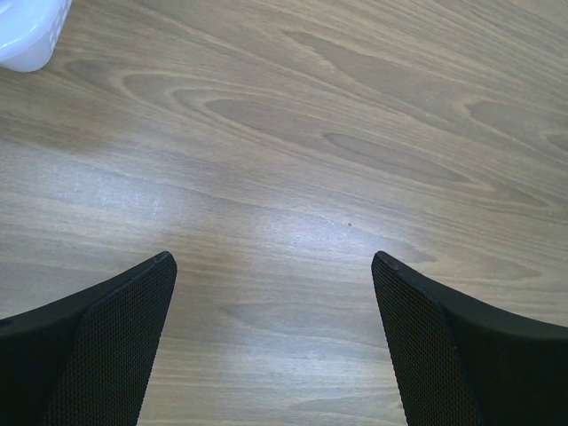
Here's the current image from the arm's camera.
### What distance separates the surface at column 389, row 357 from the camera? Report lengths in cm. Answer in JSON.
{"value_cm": 29.3}

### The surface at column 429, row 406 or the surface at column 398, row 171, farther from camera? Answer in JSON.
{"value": "surface at column 398, row 171"}

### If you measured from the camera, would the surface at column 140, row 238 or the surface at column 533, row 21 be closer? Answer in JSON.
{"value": "surface at column 140, row 238"}

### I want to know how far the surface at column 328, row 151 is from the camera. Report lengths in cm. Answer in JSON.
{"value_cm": 28.4}

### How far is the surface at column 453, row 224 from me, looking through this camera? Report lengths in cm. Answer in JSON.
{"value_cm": 32.0}

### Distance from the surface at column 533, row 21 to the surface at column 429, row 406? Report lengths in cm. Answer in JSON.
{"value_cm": 43.7}

